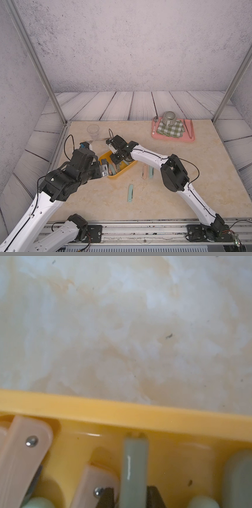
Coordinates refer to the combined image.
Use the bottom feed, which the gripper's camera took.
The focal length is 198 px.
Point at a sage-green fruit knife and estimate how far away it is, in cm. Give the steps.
Location: (132, 466)
Opposite edges: (120, 490), (146, 491)
Size in the image = √((146 − 120)² + (491 − 490)²) = 26 px
Physical size ≈ 1.0 cm
Depth = focal length × physical size ÷ size in the image = 198 × 1.0 ÷ 26 = 7.6 cm
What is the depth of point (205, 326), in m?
0.116
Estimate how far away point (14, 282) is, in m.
0.126
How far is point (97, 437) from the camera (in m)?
0.105
